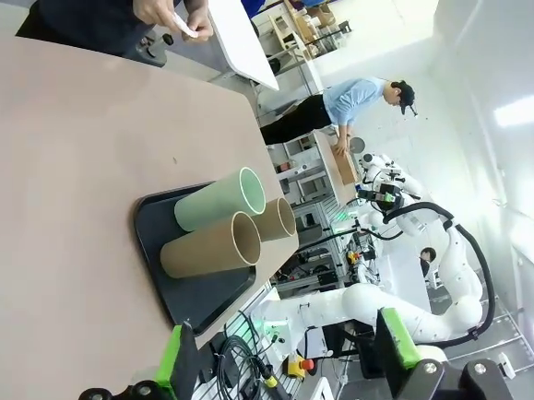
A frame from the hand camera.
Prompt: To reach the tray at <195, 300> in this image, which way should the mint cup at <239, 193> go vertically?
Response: Down

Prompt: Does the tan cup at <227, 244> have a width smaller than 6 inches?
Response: Yes

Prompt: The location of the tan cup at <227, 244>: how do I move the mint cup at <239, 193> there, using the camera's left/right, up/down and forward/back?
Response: Left: 0.5 inches / down: 3.2 inches / back: 2.6 inches

